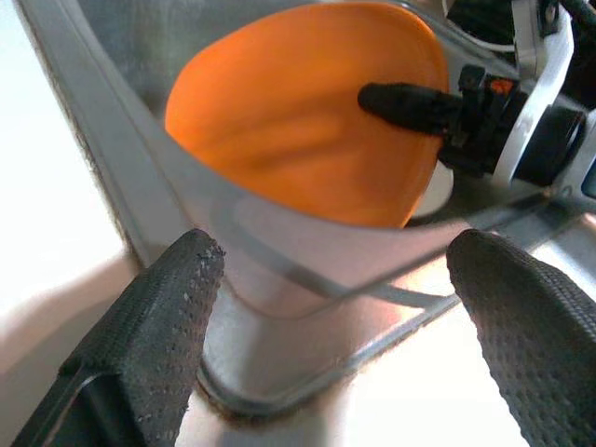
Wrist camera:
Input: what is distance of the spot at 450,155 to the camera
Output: 24.2 cm.
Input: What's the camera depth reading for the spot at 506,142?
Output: 21.5 cm.
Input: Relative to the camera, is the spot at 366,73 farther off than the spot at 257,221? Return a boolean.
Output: True
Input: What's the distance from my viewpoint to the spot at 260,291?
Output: 12.4 cm.
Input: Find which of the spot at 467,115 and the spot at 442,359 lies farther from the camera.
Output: The spot at 467,115.
